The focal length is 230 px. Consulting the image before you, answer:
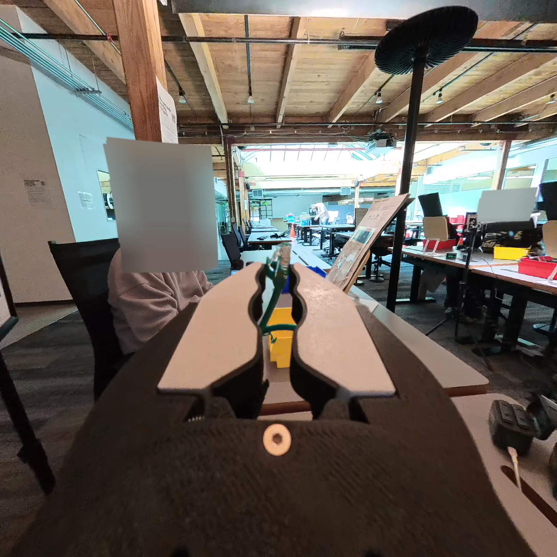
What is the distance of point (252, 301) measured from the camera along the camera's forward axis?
97 mm

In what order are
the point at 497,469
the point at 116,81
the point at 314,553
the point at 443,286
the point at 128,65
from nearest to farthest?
the point at 314,553, the point at 497,469, the point at 128,65, the point at 443,286, the point at 116,81

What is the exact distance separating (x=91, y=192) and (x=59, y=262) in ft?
12.371

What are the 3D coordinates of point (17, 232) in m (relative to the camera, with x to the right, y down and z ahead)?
(-3.482, -0.609, 3.115)

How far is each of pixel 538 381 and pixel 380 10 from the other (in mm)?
2715

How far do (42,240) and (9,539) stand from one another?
3.518 meters

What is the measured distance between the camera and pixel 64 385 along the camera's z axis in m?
1.691

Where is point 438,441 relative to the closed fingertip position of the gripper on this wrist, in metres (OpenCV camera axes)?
(0.038, 0.045, -0.091)

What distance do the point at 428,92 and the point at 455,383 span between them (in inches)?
223.88

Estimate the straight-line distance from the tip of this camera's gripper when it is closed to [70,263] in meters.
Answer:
0.955

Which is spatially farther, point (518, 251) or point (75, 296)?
point (518, 251)

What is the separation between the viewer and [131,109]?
135.1cm

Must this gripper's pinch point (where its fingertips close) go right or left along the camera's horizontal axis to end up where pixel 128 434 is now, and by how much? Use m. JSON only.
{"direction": "left", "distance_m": 0.034}

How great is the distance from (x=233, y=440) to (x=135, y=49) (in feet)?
6.347

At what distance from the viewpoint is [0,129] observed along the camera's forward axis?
2.808 meters

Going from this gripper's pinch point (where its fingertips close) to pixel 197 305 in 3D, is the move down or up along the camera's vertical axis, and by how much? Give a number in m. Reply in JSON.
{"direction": "down", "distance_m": 0.018}

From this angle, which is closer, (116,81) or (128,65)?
(128,65)

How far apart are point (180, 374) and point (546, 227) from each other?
2075 mm

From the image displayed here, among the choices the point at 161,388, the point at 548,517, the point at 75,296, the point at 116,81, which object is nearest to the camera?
the point at 161,388

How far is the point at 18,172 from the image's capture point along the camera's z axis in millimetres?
2952

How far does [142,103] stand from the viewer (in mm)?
1339

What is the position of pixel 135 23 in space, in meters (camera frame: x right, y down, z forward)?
(-0.760, -1.358, 1.245)

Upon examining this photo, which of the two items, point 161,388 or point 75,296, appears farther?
point 75,296

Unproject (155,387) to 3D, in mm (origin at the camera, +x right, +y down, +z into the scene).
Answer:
(-34, 30, 64)

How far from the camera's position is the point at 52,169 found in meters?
3.003

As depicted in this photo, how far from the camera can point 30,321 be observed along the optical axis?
9.255ft

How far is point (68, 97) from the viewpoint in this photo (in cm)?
323.1
